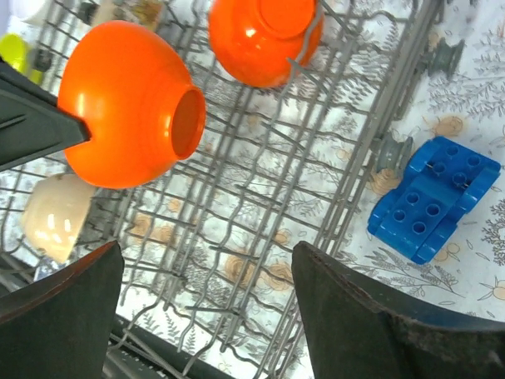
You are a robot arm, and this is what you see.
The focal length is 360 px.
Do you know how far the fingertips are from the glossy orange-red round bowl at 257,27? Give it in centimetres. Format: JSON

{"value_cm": 23.2}

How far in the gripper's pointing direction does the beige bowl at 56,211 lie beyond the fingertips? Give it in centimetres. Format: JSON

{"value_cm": 17.1}

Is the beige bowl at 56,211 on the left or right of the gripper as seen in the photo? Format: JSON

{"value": "left"}

